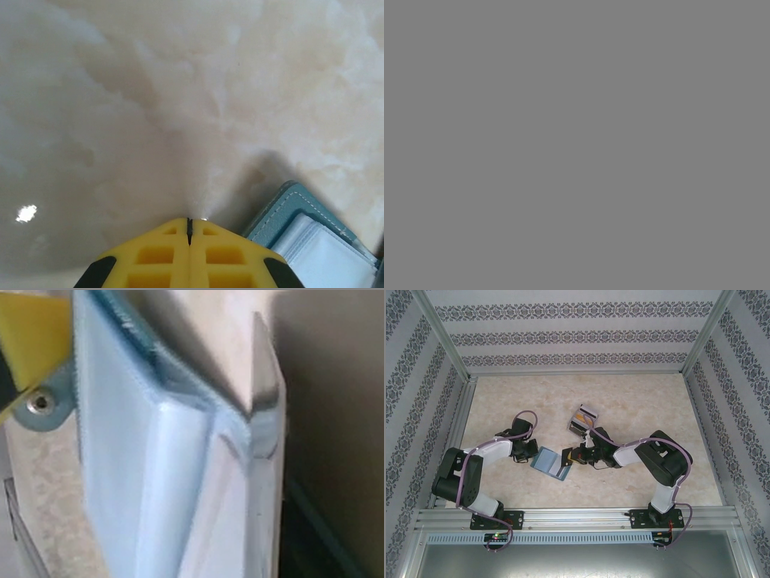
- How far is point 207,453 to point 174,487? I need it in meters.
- 0.015 m
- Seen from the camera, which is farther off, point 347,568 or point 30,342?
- point 30,342
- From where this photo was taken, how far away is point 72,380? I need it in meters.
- 0.220 m
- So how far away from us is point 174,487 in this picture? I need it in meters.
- 0.150 m
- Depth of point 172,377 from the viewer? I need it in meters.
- 0.141 m
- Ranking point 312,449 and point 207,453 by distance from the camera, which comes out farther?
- point 207,453
